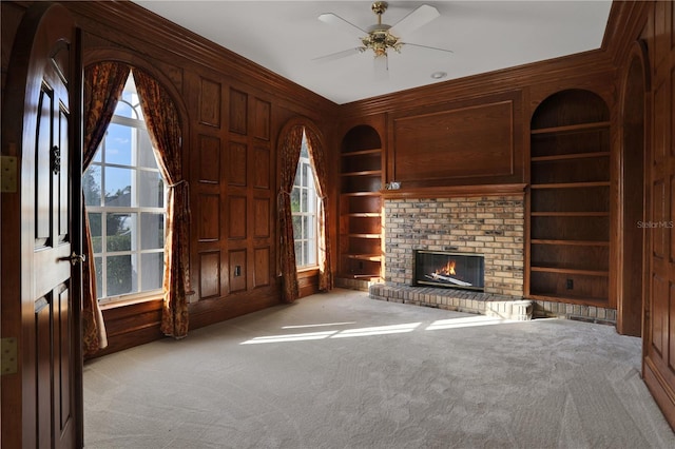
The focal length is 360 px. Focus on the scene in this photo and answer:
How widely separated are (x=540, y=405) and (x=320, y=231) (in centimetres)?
402

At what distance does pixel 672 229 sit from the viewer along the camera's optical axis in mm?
2137

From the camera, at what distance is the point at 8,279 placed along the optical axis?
1090 millimetres

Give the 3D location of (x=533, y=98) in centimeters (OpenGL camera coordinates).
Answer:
(247, 159, -460)

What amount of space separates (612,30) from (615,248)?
227cm

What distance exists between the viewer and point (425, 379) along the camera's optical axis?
270 centimetres

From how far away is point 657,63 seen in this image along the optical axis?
2.46 m

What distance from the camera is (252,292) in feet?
15.1

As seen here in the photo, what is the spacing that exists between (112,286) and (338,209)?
11.8ft

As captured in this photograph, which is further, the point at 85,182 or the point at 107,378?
the point at 85,182

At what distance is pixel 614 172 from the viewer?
4.07 metres

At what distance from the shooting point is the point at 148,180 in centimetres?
375

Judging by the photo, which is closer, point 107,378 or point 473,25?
point 107,378

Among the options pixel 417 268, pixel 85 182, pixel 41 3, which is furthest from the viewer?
pixel 417 268

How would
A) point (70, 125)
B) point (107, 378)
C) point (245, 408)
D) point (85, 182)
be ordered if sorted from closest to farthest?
point (70, 125) < point (245, 408) < point (107, 378) < point (85, 182)

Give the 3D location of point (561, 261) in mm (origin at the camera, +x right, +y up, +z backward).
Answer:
(2850, -476, -4637)

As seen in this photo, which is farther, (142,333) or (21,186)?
(142,333)

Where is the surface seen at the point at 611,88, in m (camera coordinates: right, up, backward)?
(3.11, 1.55, -4.14)

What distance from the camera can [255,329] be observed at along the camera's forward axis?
3.90 metres

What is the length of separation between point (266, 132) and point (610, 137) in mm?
4170

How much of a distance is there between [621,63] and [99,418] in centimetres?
547

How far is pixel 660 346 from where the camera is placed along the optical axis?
2.37 meters

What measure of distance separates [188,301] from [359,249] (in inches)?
127
